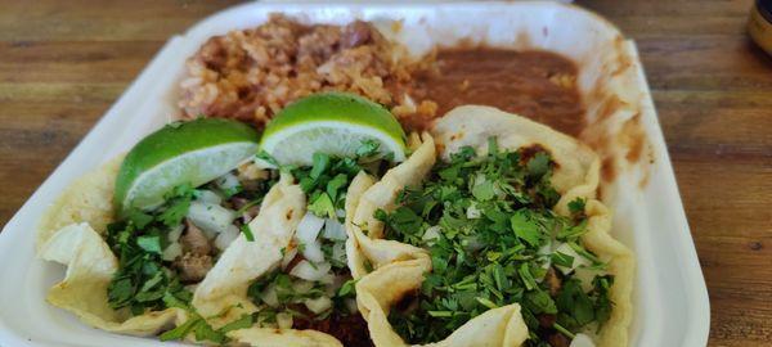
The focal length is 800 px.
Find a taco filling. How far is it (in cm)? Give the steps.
Position in the image: (180, 239)
Opposite edges: (108, 300), (268, 170)
Apparent span = √((268 - 108)² + (300 - 170)²) = 206 px
True span ≈ 7.4 cm
Distance from the camera = focal length · true span / apparent span = 800 · 7.4 / 206 = 28.7 cm
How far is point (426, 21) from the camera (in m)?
0.378
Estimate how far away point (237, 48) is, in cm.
35.4
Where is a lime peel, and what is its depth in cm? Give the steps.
Position in the image: (331, 129)
Opposite edges: (264, 133), (399, 125)
Apparent span = √((399 - 264)² + (133 - 125)²) = 135 px
True span ≈ 4.8 cm
Distance from the camera = focal length · true span / apparent span = 800 · 4.8 / 135 = 28.4 cm
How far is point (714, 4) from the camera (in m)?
0.413
